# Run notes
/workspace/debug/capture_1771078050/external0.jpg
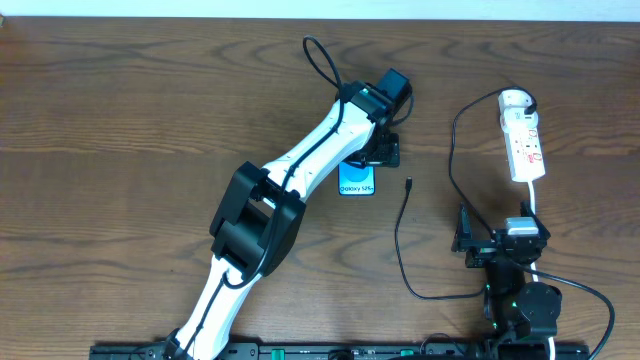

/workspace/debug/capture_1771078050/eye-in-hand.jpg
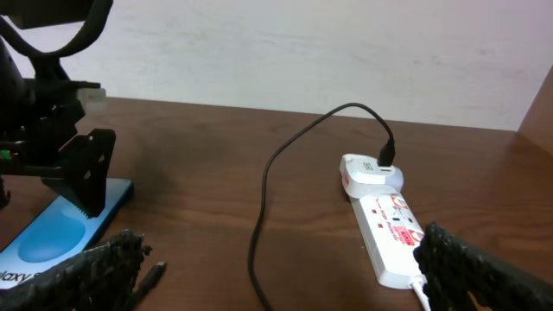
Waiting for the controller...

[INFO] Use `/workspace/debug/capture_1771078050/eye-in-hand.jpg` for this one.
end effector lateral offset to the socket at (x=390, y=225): right: 0.125 m
